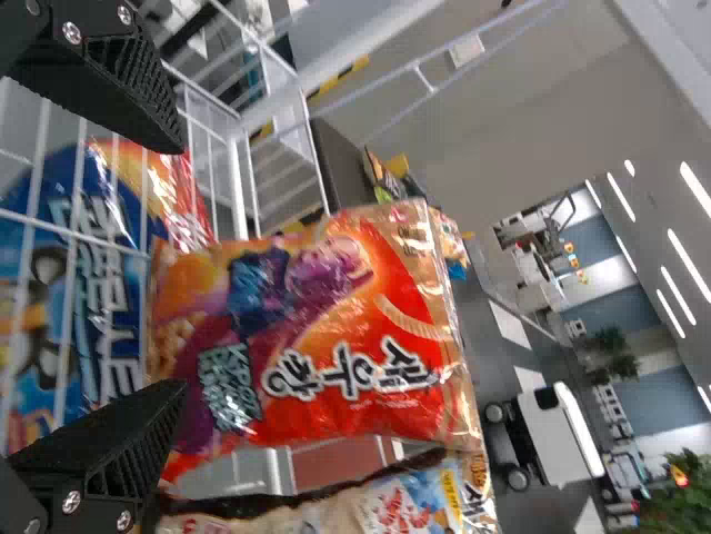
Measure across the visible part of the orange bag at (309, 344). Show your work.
Physical size ≈ 18.8 cm
Opposite edges: (148, 370), (455, 322)
Apparent size = √((455 - 148)² + (370 - 322)²) = 311 px
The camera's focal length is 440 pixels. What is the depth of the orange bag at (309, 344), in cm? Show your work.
Distance from the camera = focal length · physical size / apparent size = 440 · 18.8 / 311 = 26.6 cm
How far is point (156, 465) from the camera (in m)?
0.140
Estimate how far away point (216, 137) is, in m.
0.462
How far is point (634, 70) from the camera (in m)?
1.420
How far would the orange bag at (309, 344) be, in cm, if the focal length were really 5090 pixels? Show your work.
Distance from the camera = focal length · physical size / apparent size = 5090 · 18.8 / 311 = 307.7 cm
